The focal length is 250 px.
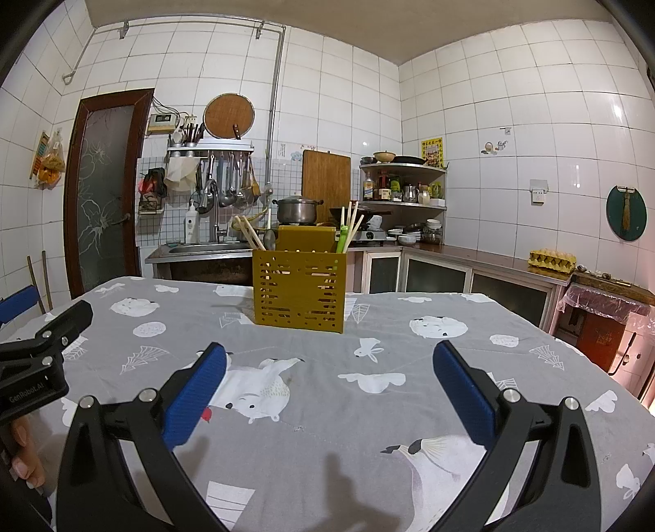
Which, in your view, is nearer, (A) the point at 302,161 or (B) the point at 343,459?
(B) the point at 343,459

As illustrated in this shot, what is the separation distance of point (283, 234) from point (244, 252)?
2.528 feet

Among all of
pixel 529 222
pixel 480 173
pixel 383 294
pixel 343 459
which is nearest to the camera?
pixel 343 459

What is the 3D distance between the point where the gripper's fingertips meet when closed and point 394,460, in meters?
0.135

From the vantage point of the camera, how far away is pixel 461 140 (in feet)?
5.554

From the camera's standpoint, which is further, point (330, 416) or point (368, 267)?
point (368, 267)

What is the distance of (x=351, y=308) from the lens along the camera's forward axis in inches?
19.56

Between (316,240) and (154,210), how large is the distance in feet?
4.251

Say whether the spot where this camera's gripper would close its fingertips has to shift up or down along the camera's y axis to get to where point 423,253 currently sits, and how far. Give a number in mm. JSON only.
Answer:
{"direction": "up", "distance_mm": 129}

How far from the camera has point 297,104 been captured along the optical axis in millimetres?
1678

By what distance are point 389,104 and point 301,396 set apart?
8.797 ft

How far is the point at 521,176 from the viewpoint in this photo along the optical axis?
1.301 metres

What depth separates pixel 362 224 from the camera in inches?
66.59

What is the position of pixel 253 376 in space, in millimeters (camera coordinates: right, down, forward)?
(-89, 128, 271)

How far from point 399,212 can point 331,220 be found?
27.75 inches

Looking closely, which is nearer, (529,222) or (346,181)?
(529,222)

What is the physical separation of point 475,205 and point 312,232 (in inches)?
69.36

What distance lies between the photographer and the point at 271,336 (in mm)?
377

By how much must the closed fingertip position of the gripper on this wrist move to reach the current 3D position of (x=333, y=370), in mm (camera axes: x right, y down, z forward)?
(6, 90, 167)

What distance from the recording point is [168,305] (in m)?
0.446

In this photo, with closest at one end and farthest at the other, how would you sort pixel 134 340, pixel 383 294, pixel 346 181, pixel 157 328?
pixel 134 340 → pixel 157 328 → pixel 383 294 → pixel 346 181

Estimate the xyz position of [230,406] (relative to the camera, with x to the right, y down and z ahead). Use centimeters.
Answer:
(-9.9, 13.9, 21.4)

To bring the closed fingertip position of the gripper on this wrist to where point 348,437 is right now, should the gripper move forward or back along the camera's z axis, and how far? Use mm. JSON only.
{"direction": "forward", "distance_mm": 59}

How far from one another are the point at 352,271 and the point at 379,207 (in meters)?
0.811

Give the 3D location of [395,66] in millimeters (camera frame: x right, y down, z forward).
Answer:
(742, -2236, 2058)

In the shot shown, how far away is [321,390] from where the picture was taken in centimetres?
25.6

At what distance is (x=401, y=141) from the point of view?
7.441ft
